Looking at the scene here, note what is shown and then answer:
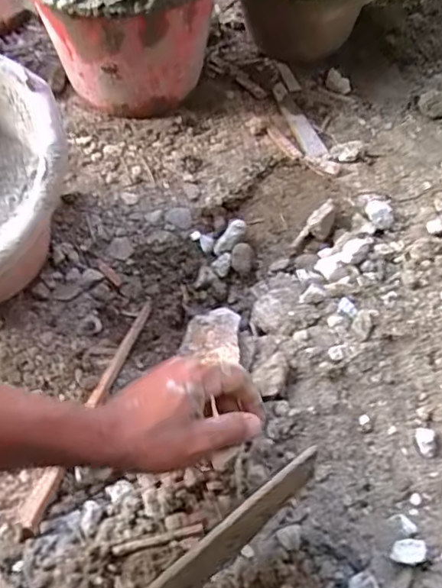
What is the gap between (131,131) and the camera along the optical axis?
2.535 ft

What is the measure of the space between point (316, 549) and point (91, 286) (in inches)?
14.71

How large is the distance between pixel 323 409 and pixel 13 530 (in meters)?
0.31

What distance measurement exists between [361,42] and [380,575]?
29.40 inches

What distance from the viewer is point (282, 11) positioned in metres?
0.75

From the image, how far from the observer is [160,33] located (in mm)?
648

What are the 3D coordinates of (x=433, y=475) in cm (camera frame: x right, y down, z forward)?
(19.6, 16.6, 52.8)

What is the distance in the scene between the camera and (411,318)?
60.5 cm

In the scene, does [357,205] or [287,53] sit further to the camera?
[287,53]

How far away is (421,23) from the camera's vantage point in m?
0.91

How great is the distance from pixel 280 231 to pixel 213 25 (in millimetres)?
438

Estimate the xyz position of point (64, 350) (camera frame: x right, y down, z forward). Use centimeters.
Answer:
(-17.3, 6.2, 63.3)

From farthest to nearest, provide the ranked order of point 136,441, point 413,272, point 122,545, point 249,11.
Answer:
1. point 249,11
2. point 413,272
3. point 122,545
4. point 136,441

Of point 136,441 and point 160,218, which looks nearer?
point 136,441

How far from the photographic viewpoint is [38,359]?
0.63 meters

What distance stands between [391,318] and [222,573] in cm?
29.9

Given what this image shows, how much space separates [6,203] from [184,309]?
0.22 m

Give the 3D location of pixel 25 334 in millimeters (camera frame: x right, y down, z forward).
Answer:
(-219, 44, 639)

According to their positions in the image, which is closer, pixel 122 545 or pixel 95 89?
pixel 122 545

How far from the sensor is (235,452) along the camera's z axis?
1.768 feet

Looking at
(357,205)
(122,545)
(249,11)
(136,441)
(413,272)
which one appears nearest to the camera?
(136,441)

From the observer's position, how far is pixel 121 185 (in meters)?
0.72

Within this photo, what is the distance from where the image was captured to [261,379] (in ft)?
1.81
